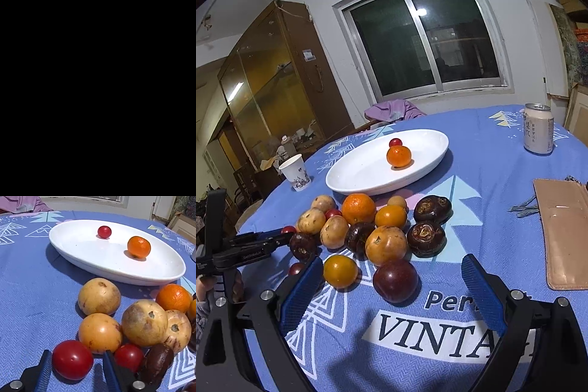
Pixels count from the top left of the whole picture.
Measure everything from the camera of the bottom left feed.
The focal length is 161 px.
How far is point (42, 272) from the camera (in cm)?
22.3
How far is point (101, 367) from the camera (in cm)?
13.5
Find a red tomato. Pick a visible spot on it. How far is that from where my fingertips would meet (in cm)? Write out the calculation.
Where the fingertips would meet: at (76, 357), depth ≈ 13.1 cm
Red tomato: at (73, 360), depth ≈ 11.1 cm
Forward = object depth − fingertip depth = 11.1 − 13.1 = -2.0 cm
Right of the fingertips ≈ -0.2 cm
Down from the fingertips ≈ -0.3 cm
Straight-line distance = √(forward² + right² + down²) = √((-2.0)² + (-0.2)² + (-0.3)²) = 2.0 cm
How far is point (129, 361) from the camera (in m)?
0.120
